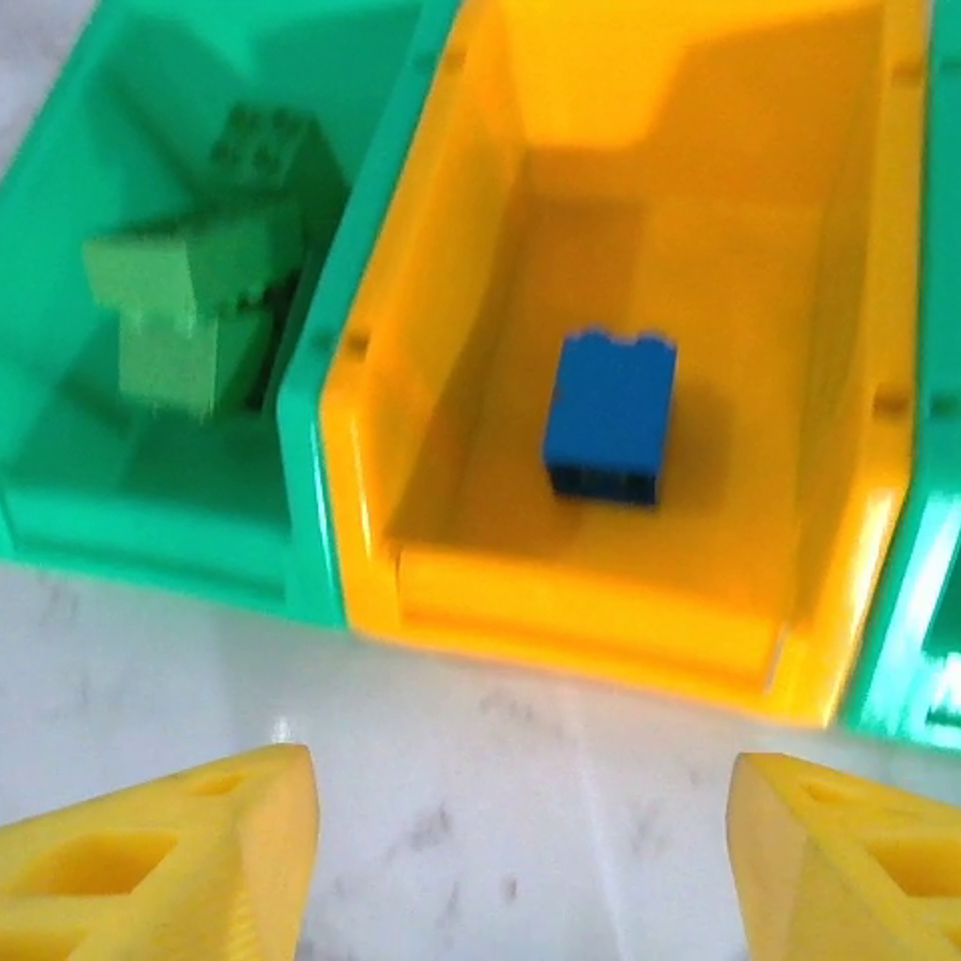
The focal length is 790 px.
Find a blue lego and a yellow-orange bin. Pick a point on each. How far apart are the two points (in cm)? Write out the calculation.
Blue lego: pixel (613, 385), depth ~ 21.2 cm
Yellow-orange bin: pixel (689, 171), depth ~ 25.6 cm
Difference in the image plane ~ 8.2 cm
Depth difference = 25.6 - 21.2 = 4.4 cm
Distance = sqrt(difference in the image plane**2 + depth difference**2) = sqrt(8.2**2 + 4.4**2) = 9.3 cm
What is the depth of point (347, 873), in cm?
21.1
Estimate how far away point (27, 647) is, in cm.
25.3
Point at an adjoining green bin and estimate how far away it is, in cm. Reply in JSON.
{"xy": [235, 479], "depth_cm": 25.9}
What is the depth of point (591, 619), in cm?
18.4
